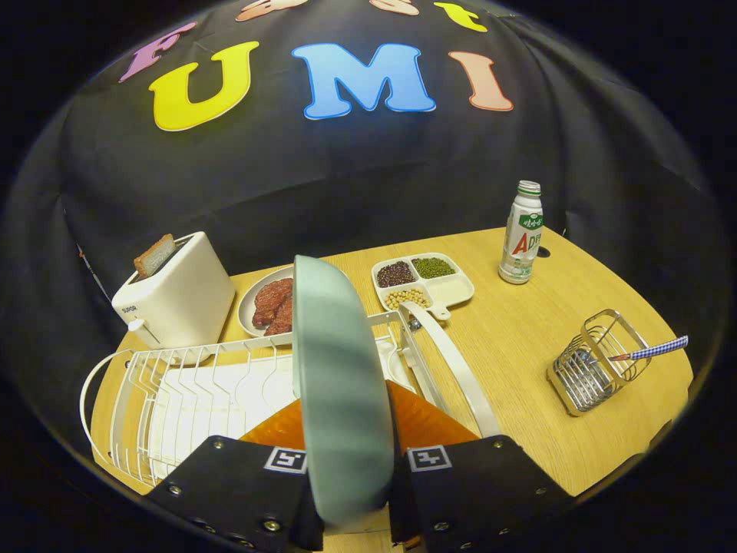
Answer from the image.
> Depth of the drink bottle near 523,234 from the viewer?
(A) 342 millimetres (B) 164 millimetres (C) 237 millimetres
(A)
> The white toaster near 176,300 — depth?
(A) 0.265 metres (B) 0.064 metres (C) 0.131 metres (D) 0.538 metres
(A)
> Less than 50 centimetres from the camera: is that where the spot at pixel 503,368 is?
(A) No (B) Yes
(B)
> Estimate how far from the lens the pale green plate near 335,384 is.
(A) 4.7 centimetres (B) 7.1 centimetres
(B)
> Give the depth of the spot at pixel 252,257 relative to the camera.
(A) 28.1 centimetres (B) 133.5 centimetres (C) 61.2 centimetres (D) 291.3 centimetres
(C)
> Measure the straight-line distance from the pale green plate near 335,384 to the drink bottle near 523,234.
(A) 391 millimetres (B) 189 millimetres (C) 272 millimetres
(A)
